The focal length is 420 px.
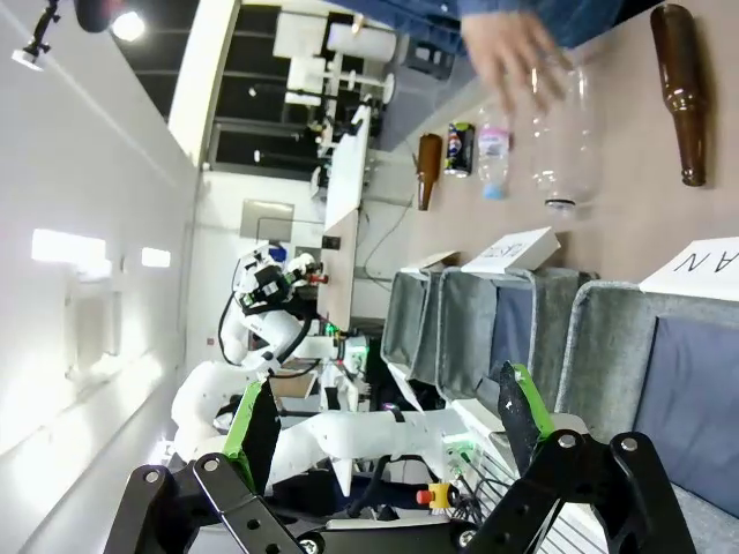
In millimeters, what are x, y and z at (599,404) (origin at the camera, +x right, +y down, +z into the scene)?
(255, 124, 390)

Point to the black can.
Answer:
(461, 149)

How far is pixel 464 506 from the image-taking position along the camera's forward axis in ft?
2.869

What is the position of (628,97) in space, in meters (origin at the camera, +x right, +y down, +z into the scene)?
(0.327, -0.235, 0.404)

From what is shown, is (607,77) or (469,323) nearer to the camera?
(607,77)

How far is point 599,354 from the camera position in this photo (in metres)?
0.386

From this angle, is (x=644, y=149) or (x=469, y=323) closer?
(x=644, y=149)

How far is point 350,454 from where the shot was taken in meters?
0.865

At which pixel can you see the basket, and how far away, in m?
(601,347), 0.385 m

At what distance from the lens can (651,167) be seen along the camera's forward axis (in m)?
0.379

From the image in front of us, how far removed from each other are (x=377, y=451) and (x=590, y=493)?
0.860 m

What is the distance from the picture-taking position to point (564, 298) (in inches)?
18.04

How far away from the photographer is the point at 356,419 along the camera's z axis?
2.936ft

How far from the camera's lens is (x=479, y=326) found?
68.8 centimetres

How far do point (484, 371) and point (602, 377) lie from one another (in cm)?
29.5

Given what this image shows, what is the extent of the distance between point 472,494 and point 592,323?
24.90 inches

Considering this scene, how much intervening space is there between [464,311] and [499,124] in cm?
33.8

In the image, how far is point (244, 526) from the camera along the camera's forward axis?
79 millimetres
